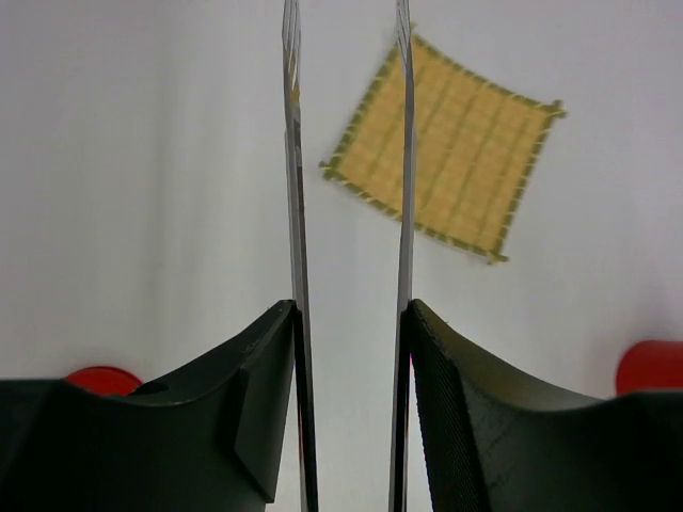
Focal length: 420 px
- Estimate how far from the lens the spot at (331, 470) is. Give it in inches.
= 15.9
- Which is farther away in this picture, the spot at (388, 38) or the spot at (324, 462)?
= spot at (388, 38)
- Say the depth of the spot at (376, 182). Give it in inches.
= 18.0
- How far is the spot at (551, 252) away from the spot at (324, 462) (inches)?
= 13.3
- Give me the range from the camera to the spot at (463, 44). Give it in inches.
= 20.4
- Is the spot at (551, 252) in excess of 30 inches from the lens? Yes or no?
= No.
